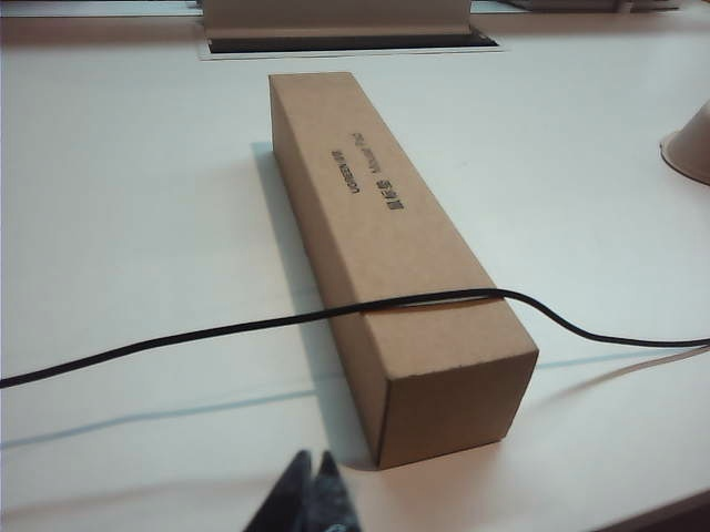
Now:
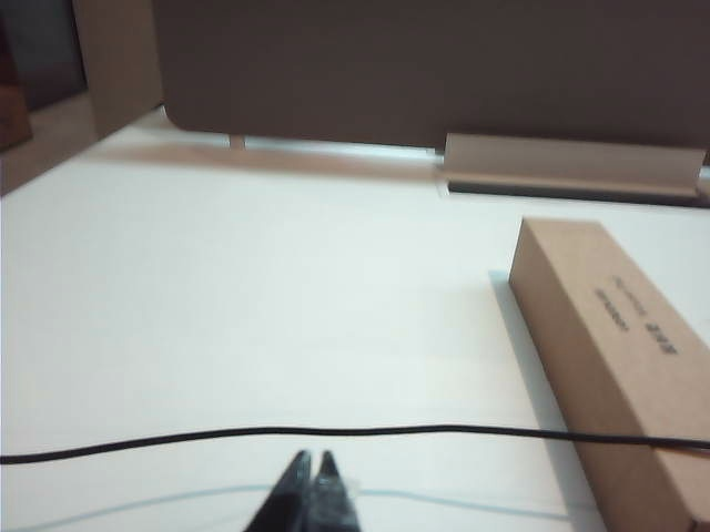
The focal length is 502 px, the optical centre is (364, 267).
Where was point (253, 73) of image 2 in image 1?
out of view
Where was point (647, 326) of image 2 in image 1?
[378, 183]
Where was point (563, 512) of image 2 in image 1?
[309, 387]
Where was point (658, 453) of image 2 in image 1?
[366, 318]
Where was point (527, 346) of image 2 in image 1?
[288, 222]
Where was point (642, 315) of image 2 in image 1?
[376, 172]
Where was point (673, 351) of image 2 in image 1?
[400, 206]
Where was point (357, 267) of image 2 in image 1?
[90, 163]
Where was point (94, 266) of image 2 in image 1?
out of view
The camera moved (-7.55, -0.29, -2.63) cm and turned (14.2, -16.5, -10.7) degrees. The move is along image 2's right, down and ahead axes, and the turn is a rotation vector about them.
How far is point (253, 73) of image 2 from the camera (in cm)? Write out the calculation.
In image 1: out of view, so can't triangulate
Depth ≈ 72.0 cm
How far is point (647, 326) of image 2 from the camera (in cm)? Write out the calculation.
In image 1: (378, 183)
Lens distortion: small
Corrected for the turn = (378, 183) rotated by (-14.2, 16.5, 10.7) degrees = (532, 326)
Disparity in x = 532 − 647 = -115 px
Pixels from centre = 532 − 364 = 168 px
Depth = (focal length × move right − pixels from centre × move ahead) ÷ disparity = (502 × (-7.55) − 168 × (-2.63)) ÷ (-115) = (-3790.1 − (-441.84)) ÷ (-115) = -3348.26 ÷ (-115) = 29.1 cm
